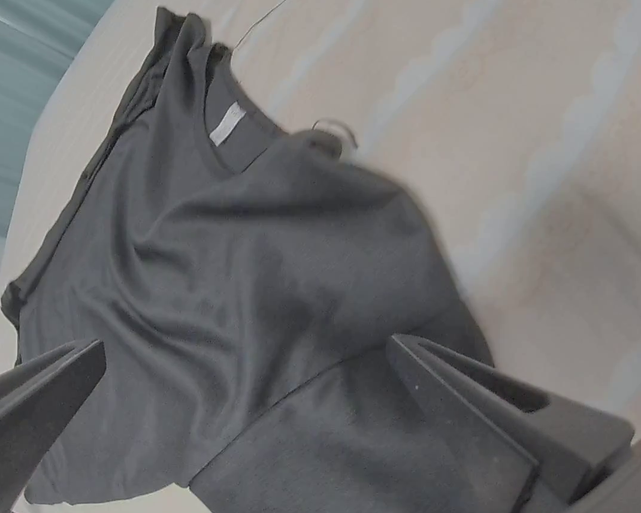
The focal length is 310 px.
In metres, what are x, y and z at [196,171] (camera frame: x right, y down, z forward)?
(-0.092, -0.062, 0.211)

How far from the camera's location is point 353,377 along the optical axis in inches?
5.09

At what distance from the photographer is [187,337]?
0.182 metres

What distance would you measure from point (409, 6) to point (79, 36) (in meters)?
1.663

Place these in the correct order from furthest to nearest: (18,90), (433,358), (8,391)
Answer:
(18,90)
(433,358)
(8,391)

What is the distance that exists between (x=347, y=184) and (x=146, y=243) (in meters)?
0.167

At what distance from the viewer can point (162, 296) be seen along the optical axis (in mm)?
200

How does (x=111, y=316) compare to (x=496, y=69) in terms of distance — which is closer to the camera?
(x=496, y=69)

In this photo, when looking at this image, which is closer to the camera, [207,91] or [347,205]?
[347,205]

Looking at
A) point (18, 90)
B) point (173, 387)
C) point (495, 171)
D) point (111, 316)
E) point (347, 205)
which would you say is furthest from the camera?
point (18, 90)

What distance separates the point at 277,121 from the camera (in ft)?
0.611

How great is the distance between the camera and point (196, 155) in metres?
0.215

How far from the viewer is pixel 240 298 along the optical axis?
16.6 centimetres

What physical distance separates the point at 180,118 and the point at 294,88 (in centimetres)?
11.8

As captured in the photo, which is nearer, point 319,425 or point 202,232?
point 319,425

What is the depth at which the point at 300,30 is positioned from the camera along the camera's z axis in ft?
0.623

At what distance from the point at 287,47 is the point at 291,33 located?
0.044 feet

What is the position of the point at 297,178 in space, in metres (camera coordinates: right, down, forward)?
(-0.011, -0.041, 0.160)

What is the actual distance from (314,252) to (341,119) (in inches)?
2.95

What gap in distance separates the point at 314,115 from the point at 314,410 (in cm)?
15.4

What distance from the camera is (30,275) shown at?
368 mm

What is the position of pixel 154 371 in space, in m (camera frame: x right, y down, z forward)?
(-0.108, 0.083, 0.190)

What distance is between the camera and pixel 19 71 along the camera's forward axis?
874 millimetres
